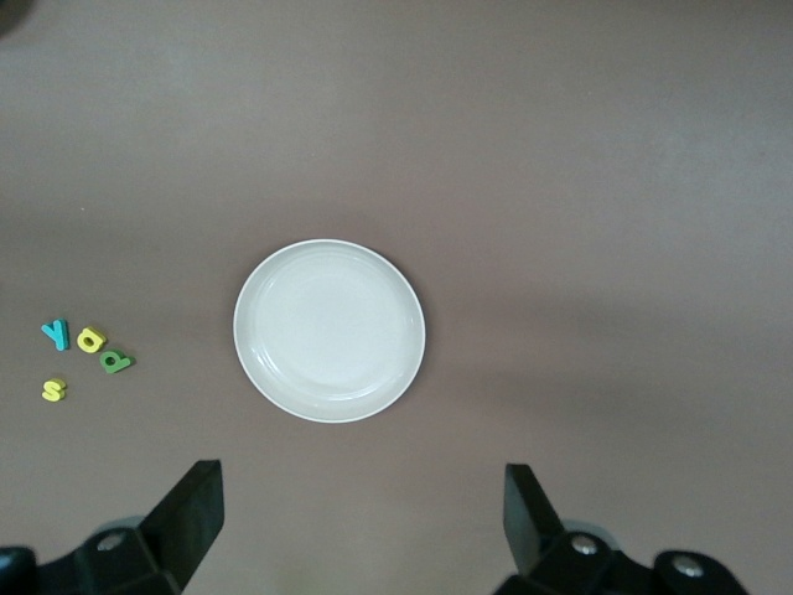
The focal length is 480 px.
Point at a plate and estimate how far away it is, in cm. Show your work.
Location: (328, 319)
Opposite edges: (234, 330), (424, 330)
Apparent size = 424 − 234 = 190 px
Physical size ≈ 19.8 cm
Distance from the camera = focal length × physical size / apparent size = 480 × 19.8 / 190 = 50.0 cm
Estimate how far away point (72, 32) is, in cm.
45.8
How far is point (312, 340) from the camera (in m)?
0.52
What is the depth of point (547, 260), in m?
0.49
